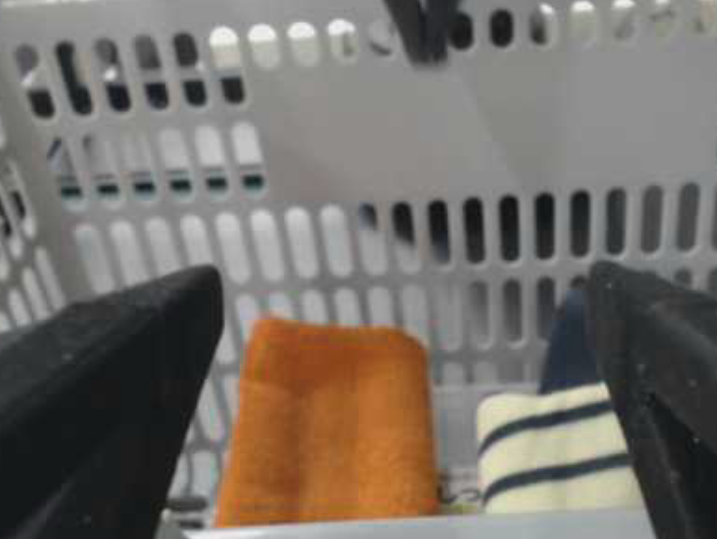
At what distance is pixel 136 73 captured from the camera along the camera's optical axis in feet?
1.416

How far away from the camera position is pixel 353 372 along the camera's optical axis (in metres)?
0.453

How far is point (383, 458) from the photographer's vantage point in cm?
42.4

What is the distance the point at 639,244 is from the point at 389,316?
0.103m

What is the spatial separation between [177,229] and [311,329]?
0.065 meters

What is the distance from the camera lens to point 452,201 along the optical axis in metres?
0.453

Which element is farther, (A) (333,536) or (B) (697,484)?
(A) (333,536)

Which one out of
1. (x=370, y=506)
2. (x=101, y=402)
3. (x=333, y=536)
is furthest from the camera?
(x=370, y=506)

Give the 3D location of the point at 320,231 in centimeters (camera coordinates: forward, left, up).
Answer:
(46.6, 1.5, 1.5)

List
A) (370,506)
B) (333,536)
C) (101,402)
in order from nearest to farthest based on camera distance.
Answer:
(101,402) → (333,536) → (370,506)

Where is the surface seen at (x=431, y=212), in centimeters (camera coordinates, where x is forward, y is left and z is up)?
(45.5, -2.8, 2.1)

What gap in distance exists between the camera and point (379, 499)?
411mm

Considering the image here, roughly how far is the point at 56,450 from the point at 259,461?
0.328 meters

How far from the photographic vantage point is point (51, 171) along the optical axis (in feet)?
1.497

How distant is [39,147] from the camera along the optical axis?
1.469 feet

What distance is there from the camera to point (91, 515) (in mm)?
126

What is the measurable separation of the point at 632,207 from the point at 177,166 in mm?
172

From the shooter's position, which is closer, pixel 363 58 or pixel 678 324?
pixel 678 324

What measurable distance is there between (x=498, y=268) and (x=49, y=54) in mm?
185

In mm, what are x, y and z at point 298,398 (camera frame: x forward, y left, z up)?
(445, 22, -47)

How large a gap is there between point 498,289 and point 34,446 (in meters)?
0.387

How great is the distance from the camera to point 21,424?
3.68 inches
